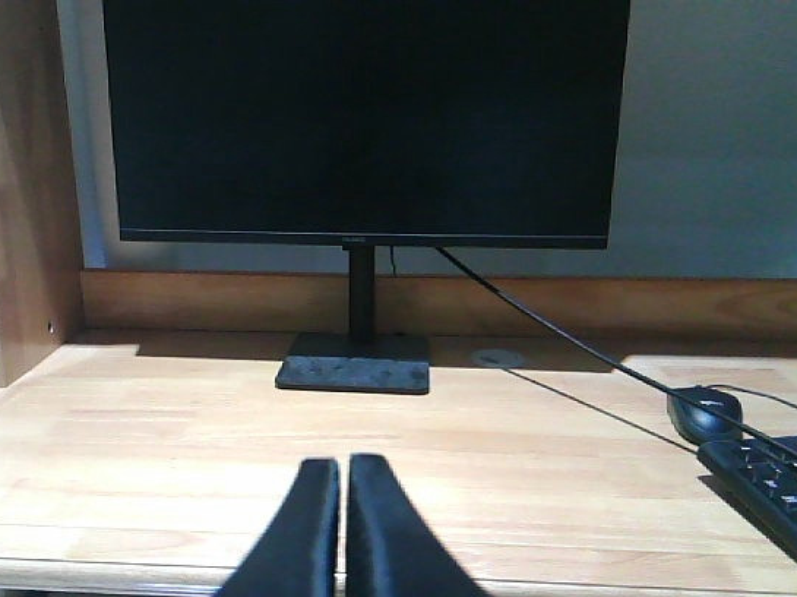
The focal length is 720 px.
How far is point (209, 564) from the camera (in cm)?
49.6
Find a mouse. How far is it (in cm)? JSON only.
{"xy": [704, 414], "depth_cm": 68.1}
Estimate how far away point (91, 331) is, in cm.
97.1
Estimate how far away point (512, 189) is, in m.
0.64
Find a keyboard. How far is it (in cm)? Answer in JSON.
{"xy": [767, 490], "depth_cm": 53.7}
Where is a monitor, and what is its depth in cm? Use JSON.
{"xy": [364, 119], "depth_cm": 73.1}
